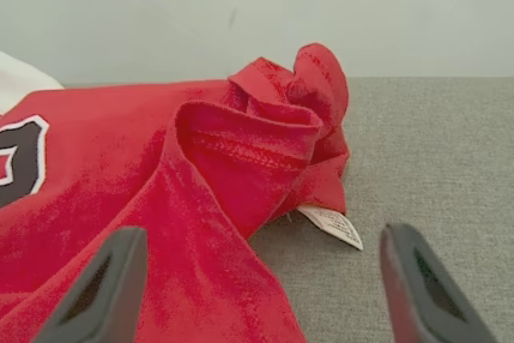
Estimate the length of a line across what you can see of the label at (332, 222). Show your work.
Actual size ≈ 2.9 cm
Edge pixels: (302, 206), (361, 237)
Apparent size = √((361 - 302)² + (237 - 206)²) = 67 px
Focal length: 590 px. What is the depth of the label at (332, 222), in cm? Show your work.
Distance = focal length × actual size / apparent size = 590 × 2.9 / 67 = 25.5 cm
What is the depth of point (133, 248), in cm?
10.7
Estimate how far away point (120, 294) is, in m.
0.10
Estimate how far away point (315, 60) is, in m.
0.25
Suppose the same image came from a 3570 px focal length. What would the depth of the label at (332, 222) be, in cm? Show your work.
Distance = focal length × actual size / apparent size = 3570 × 2.9 / 67 = 154.5 cm
